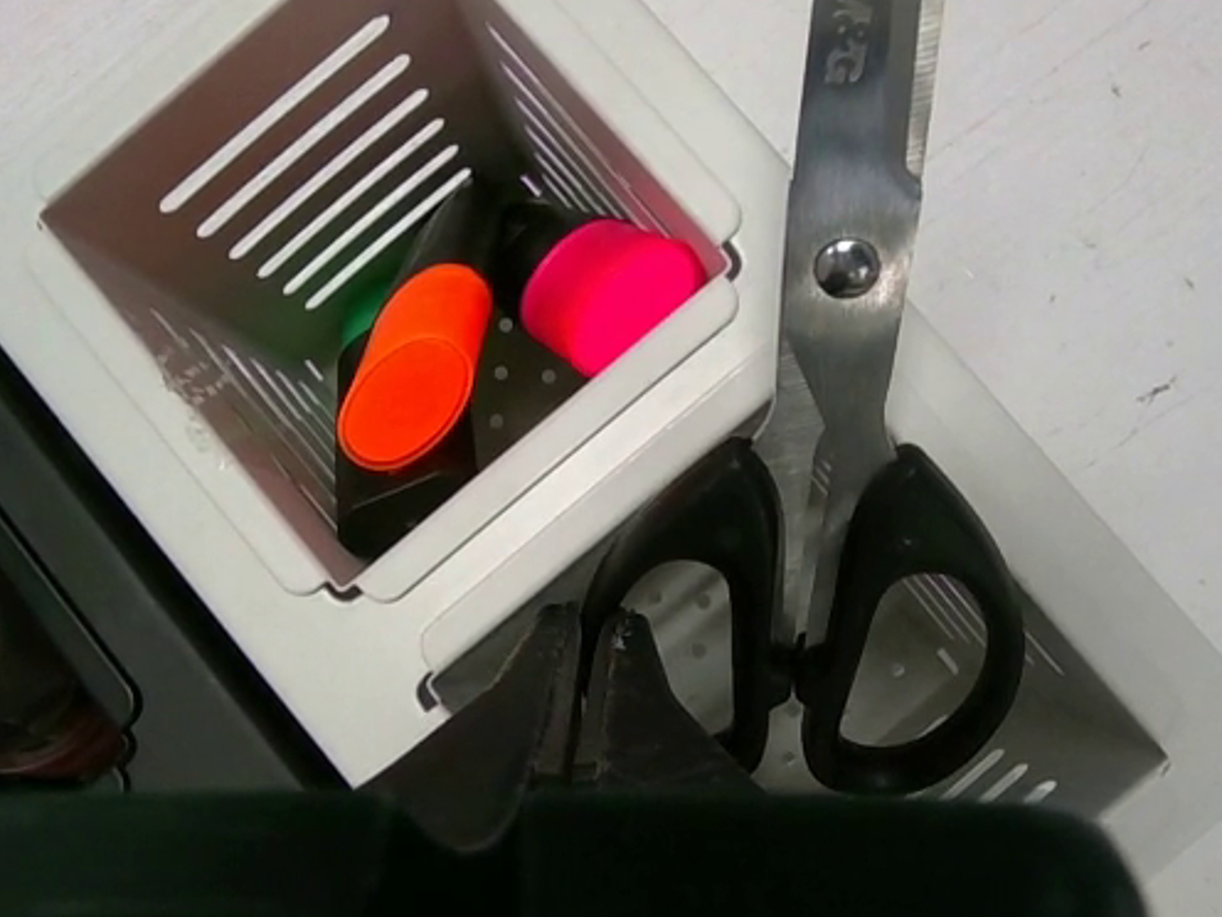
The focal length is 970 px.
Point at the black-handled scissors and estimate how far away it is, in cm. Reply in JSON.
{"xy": [861, 269], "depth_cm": 10.3}
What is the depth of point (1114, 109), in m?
0.266
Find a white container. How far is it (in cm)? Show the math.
Pixel: (392, 664)
Endpoints: (139, 516), (679, 48)
Size in pixels = √((679 − 139)² + (516 − 48)²) = 715 px
Physical size ≈ 10.6 cm
Distance from the camera = focal length × physical size / size in pixels = 970 × 10.6 / 715 = 14.4 cm
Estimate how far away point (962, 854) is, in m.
0.033
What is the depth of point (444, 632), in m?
0.138
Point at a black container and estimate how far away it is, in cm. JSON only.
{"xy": [35, 590], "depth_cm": 14.0}
